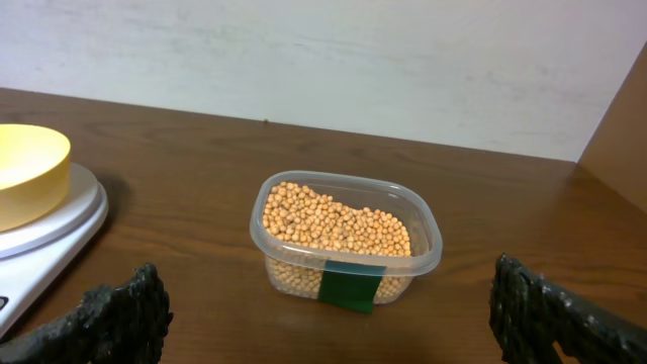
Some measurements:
What is the depth value of point (x=352, y=160)? Roughly is fine. Say it as you would aloud.
=> Five hundred twenty-three millimetres.
From where this photo was taken, how far away is point (x=164, y=326)? Roughly is fine. Say it as you would aloud.
=> Ninety-six millimetres.
Camera-to-point (x=509, y=189) range? Roughly is fine. Say it as you would aloud.
=> Five hundred nineteen millimetres.
I want to know how far point (x=392, y=169) is from the camera. Roughly is fine. Say it as you would aloud.
=> Five hundred fifteen millimetres.
How far is point (x=47, y=73) from where the picture was taken? Roughly is fine. Say it as you would aloud.
=> Five hundred fifty-three millimetres.
So how far away from us is point (x=613, y=61) in this picture? Roughly is fine. Say it as you would aloud.
=> Five hundred sixty-three millimetres.
Report the point-to-point distance between point (x=352, y=160) and point (x=164, y=326). Roughly is fine. Say it as you would aloud.
=> Four hundred forty-four millimetres.
Estimate depth: point (x=486, y=271). Roughly is fine. Say it as you would aloud.
=> Three hundred forty-seven millimetres.
